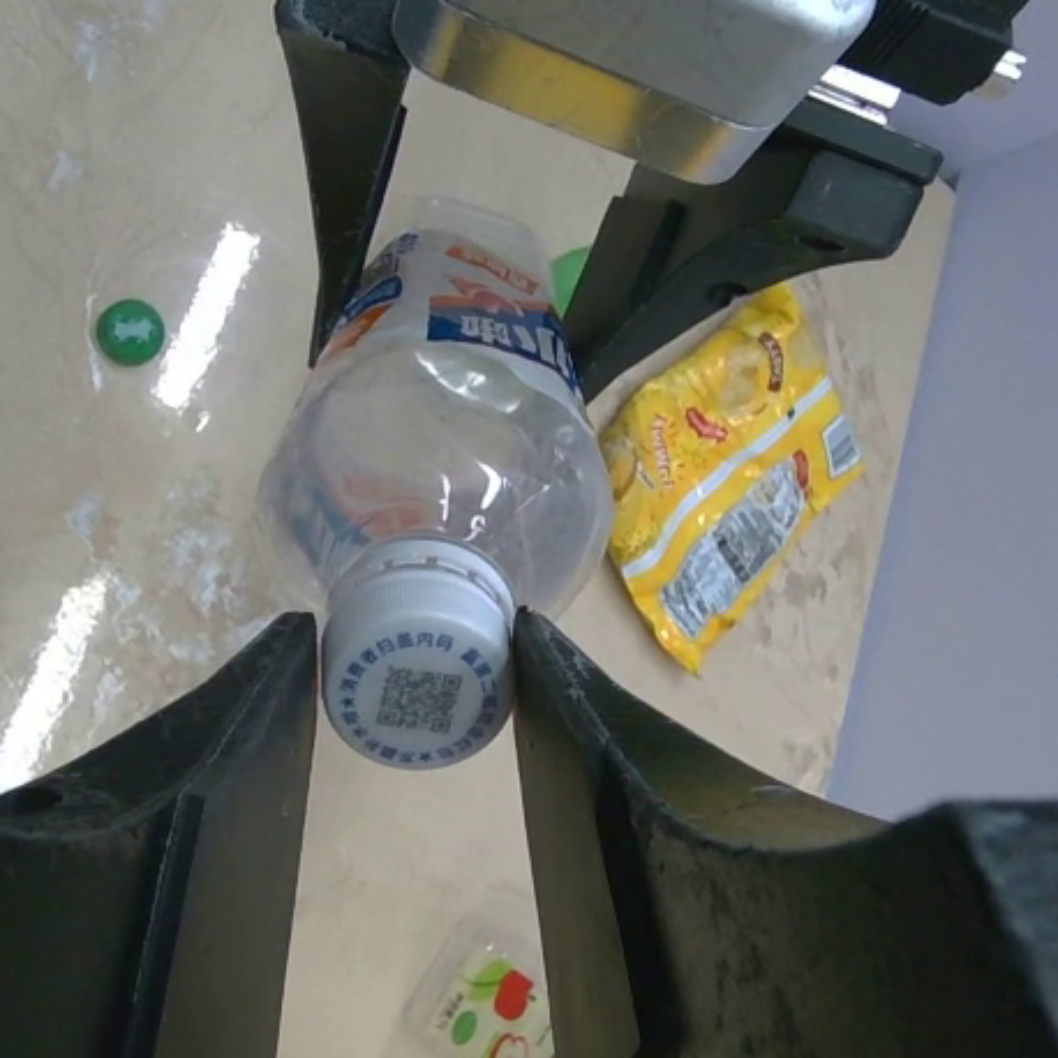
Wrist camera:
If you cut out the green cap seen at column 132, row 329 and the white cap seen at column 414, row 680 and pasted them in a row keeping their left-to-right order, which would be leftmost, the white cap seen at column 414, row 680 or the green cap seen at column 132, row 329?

The green cap

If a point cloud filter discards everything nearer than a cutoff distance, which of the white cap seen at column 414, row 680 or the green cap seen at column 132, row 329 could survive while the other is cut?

The green cap

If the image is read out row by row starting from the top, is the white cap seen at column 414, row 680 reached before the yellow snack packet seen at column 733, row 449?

No

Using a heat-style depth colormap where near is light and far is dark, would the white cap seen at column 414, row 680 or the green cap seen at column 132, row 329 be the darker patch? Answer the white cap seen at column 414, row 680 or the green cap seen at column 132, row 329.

The green cap

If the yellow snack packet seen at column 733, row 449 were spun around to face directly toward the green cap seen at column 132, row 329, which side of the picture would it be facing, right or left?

Left

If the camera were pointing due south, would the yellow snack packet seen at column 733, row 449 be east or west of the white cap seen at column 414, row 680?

West

